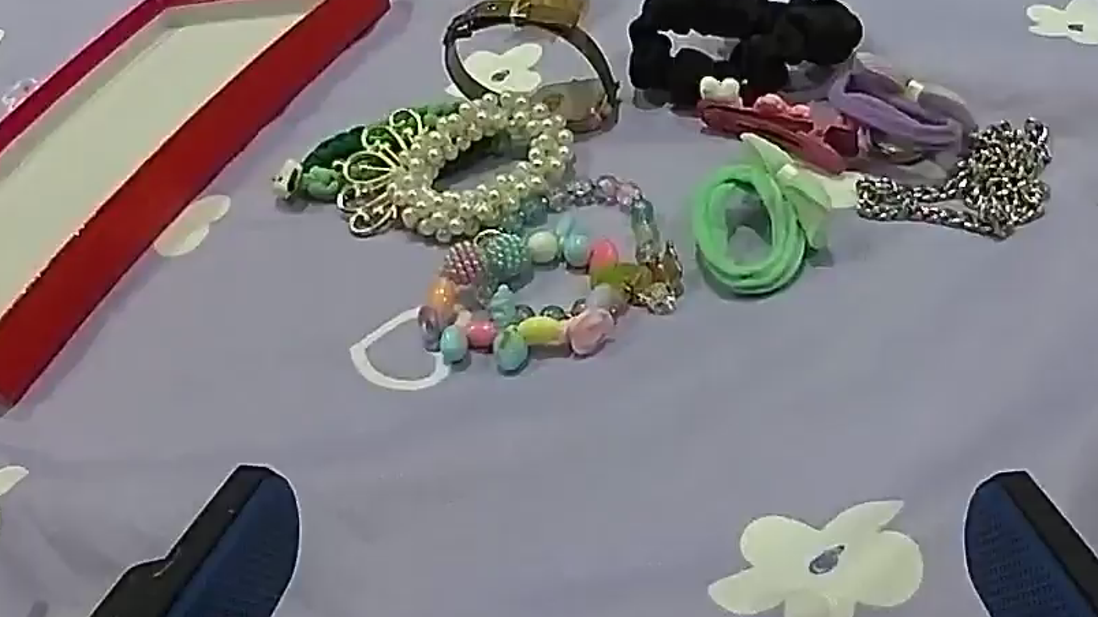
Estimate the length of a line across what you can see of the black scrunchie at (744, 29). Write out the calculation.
Actual size ≈ 8.4 cm
Edge pixels: (630, 47), (859, 47)
Size in pixels = 859 − 630 = 229 px
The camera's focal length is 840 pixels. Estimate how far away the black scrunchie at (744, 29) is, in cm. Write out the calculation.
Distance from the camera = focal length × actual size ÷ size in pixels = 840 × 8.4 ÷ 229 = 30.8 cm
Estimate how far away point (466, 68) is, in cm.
35.6
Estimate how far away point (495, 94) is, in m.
0.33
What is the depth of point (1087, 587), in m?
0.08
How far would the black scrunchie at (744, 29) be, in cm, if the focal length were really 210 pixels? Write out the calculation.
Distance from the camera = focal length × actual size ÷ size in pixels = 210 × 8.4 ÷ 229 = 7.7 cm
